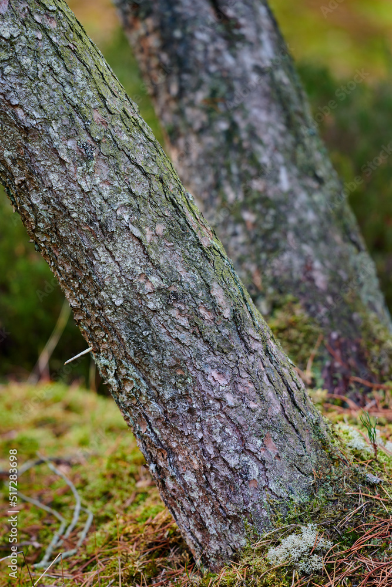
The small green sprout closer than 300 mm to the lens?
No
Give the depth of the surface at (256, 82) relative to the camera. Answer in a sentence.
It's roughly 913 mm from the lens.
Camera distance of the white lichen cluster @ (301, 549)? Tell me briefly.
Roughly 589 mm from the viewpoint.
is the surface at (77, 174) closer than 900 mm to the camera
Yes
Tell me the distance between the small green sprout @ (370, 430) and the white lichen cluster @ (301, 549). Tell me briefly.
Best guess: 143 mm.
